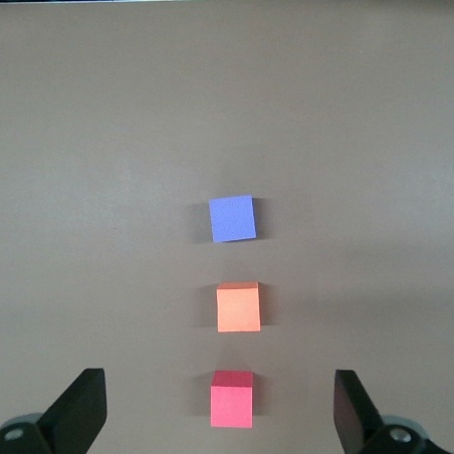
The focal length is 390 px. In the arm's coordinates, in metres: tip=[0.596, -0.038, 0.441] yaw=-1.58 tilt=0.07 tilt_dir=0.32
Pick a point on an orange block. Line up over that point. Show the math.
Orange block: at (237, 298)
Going straight down, the gripper lands at: (244, 277)
Error right in the picture ~ -0.009 m
Error up in the picture ~ -0.023 m
Picture right, in the arm's axes = (cos(yaw), sin(yaw)) = (cos(-1.58), sin(-1.58)) = (-0.009, -1.000)
Picture up, in the arm's axes = (-sin(yaw), cos(yaw)) = (1.000, -0.009)
Move = error right * picture right + error up * picture up = -0.009 * (-0.009, -1.000) + (-0.023) * (1.000, -0.009) = (-0.023, 0.009) m
Goal = tip + move = (0.596, -0.038) + (-0.023, 0.009) = (0.573, -0.029) m
Length of the move = sqrt((-0.023)**2 + 0.009**2) = 0.025 m
Lined up before moving (within 0.02 m)? 0.025 >= 0.02, so no
